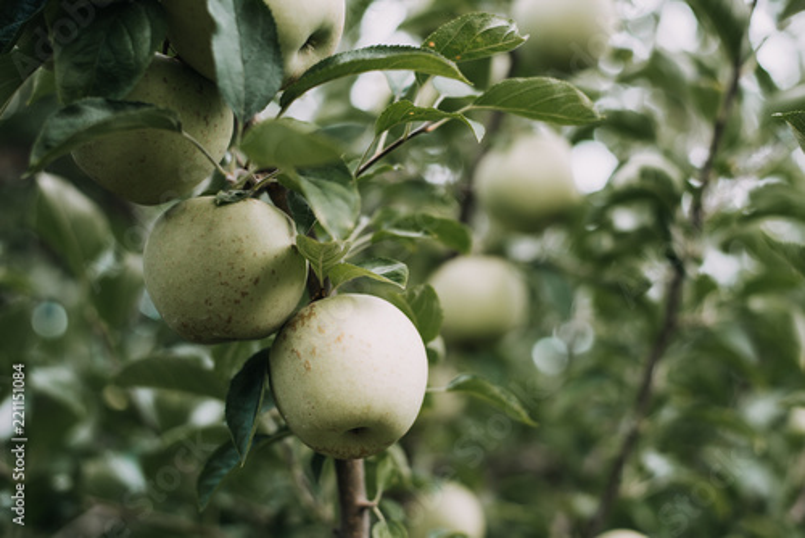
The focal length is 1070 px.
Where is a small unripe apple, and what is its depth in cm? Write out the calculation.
Position in the image: (348, 376)
Endpoints: (345, 458), (353, 295)
Size in pixels = √((353 - 345)² + (458 - 295)²) = 163 px
True size ≈ 7.1 cm
Distance = focal length × true size / size in pixels = 1070 × 7.1 / 163 = 46.6 cm
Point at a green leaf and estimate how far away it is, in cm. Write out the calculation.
Position in the image: (372, 65)
Endpoints: (285, 91), (451, 62)
Size in pixels = √((451 - 285)² + (91 - 62)²) = 169 px
True size ≈ 7.2 cm
Distance = focal length × true size / size in pixels = 1070 × 7.2 / 169 = 45.6 cm
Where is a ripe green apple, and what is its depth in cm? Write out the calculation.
Position in the image: (163, 148)
Endpoints: (111, 190), (214, 86)
Size in pixels = √((214 - 111)² + (190 - 86)²) = 146 px
True size ≈ 6.5 cm
Distance = focal length × true size / size in pixels = 1070 × 6.5 / 146 = 47.6 cm
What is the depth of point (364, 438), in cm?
47.8
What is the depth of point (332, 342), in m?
0.47
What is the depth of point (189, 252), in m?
0.46
